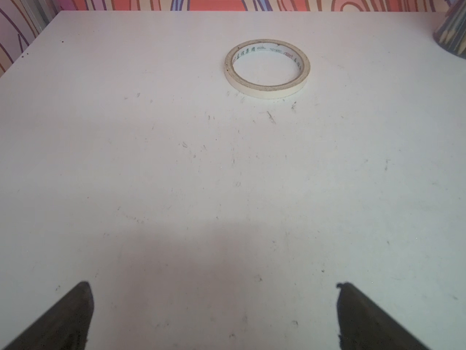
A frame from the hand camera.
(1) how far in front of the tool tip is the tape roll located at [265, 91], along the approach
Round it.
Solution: 18 centimeters
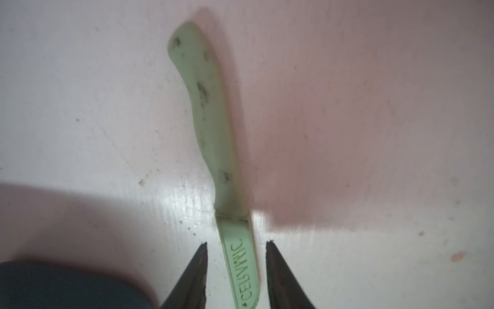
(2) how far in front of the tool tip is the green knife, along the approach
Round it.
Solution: 2 centimeters
